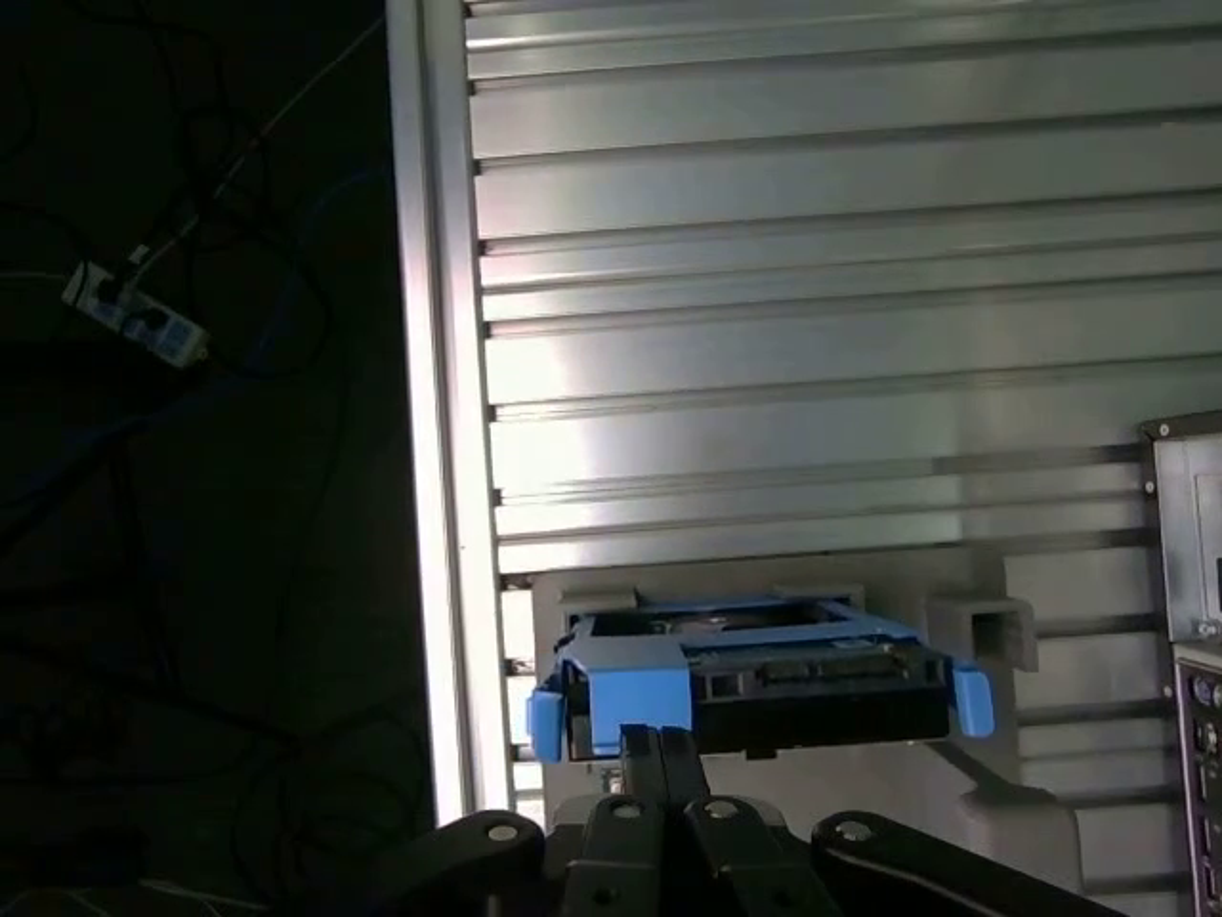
Q1. If the photo is flipped horizontally, on which side of the power strip would the disk appear: left or right?
A1. left

Q2. Seen from the camera, does reaching the power strip from its left put the hand between the disk and the power strip?
A2. no

Q3. Sorting objects by depth in ascending order, with depth measured from the camera, which comes first, the disk or the power strip?
A3. the disk

